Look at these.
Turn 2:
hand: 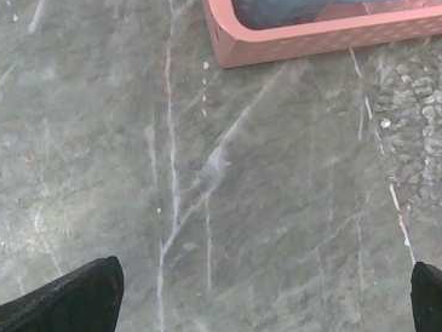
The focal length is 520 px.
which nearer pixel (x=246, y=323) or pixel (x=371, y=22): Pixel (x=371, y=22).
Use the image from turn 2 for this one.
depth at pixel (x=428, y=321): 12.4 centimeters.
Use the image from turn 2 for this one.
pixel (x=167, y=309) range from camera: 32.2 centimeters.
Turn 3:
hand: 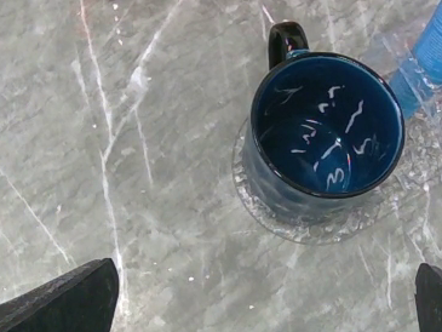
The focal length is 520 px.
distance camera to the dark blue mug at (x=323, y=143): 37.0 centimeters.
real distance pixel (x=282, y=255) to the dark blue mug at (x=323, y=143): 8.4 centimeters.
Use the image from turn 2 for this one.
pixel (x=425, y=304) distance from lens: 12.7 centimeters.
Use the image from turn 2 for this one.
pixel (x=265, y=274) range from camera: 33.4 centimeters.
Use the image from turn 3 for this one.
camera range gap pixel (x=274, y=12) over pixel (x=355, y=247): 5.5 centimeters.
